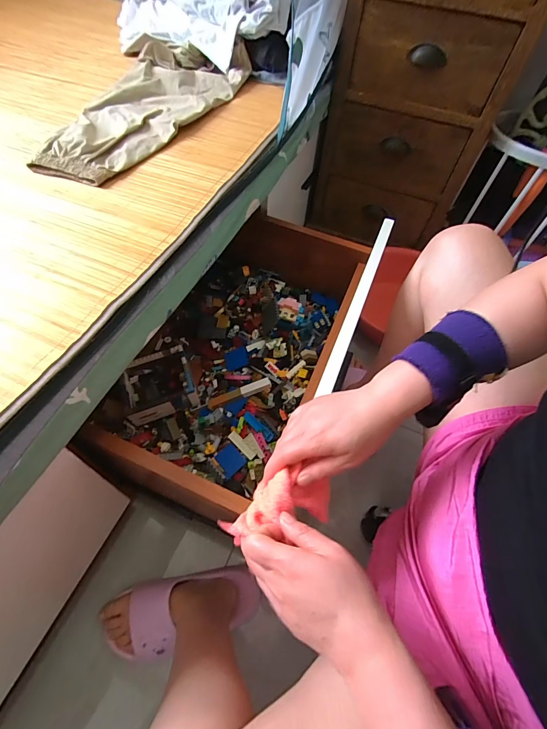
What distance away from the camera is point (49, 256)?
0.418 meters

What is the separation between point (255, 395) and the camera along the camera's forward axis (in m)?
0.671

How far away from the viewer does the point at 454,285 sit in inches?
20.50

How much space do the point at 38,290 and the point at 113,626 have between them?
1.825ft

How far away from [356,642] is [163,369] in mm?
566

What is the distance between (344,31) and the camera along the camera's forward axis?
2.404ft

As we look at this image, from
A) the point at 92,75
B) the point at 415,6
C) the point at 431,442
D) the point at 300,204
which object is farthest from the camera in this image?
the point at 300,204

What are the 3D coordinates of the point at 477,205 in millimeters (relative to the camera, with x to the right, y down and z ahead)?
(548, -430, 891)

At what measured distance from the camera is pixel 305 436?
1.186 ft

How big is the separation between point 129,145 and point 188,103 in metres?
0.196

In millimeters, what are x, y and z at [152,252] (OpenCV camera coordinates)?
(-157, -148, 438)

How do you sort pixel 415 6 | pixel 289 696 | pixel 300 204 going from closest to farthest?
pixel 289 696 < pixel 415 6 < pixel 300 204

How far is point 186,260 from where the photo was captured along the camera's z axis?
47.7 cm

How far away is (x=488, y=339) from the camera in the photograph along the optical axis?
347mm

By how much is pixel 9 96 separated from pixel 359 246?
0.784m

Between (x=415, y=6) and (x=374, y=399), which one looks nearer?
(x=374, y=399)

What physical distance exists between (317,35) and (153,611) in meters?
1.102

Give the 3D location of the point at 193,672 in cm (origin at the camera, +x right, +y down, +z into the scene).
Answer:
(-8.7, 33.4, 39.3)

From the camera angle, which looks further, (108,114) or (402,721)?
(108,114)

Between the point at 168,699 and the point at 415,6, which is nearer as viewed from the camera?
the point at 168,699

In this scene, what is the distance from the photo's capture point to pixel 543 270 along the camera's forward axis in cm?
34.4

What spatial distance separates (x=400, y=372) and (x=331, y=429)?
0.095m

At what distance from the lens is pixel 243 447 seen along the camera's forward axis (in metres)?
0.620
